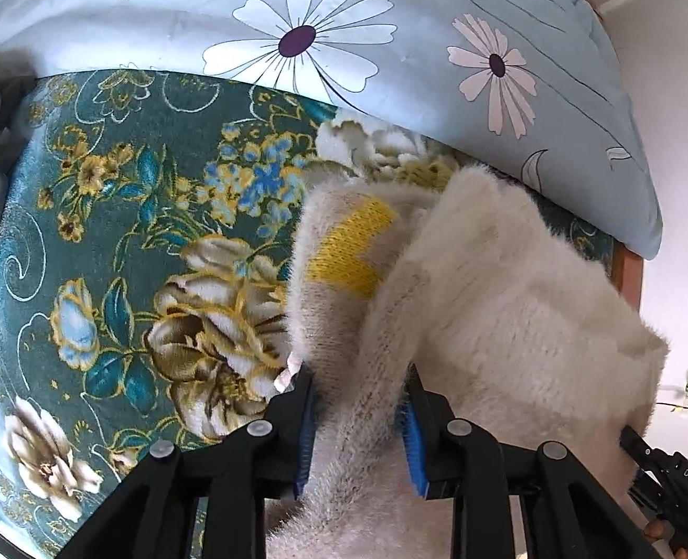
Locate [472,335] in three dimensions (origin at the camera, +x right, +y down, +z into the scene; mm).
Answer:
(58, 26, 137)

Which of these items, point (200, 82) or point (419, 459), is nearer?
point (419, 459)

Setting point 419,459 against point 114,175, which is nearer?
point 419,459

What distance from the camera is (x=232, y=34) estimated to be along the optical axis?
233 mm

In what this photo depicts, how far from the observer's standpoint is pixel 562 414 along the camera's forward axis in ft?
0.47

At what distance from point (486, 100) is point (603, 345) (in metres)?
0.28

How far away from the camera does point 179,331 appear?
0.851 feet

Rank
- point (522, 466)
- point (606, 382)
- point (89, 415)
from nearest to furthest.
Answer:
point (522, 466) < point (606, 382) < point (89, 415)

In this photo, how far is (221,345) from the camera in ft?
0.88

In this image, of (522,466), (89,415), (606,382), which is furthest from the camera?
(89,415)

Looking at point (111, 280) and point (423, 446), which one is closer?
point (423, 446)

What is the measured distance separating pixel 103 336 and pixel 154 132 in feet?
0.67

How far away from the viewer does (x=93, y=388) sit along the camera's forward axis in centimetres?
23.2

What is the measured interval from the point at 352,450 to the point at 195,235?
0.24 metres

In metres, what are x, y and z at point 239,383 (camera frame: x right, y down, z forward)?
(-0.095, 0.094, 0.271)

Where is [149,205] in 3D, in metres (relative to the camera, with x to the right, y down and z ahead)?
(-0.180, -0.068, 0.254)

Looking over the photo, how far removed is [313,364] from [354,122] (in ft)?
0.89

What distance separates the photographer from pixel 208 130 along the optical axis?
26.8cm

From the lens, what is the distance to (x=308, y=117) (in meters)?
0.29

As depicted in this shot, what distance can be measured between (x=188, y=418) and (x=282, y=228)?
202mm

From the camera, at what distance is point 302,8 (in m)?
0.24

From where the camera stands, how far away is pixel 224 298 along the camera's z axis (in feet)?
0.89

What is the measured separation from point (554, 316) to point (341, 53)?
0.29 m
